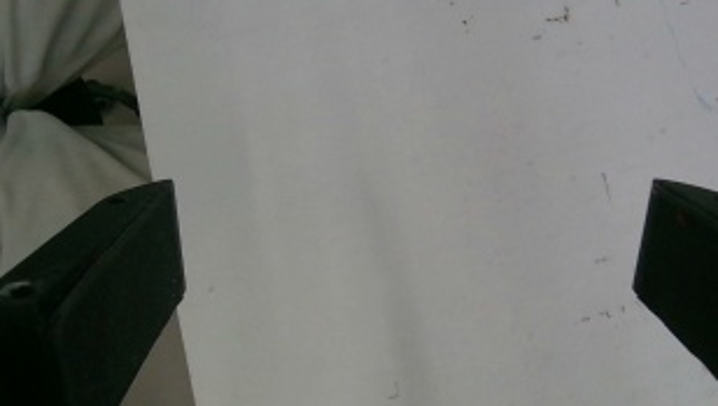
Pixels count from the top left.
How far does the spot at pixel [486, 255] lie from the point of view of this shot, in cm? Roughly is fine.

27

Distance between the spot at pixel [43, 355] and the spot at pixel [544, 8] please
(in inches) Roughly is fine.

11

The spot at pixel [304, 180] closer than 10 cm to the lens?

No

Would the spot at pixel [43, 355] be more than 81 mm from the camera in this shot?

No

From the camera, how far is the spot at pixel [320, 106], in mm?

276

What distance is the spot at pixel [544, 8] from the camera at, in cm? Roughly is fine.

28

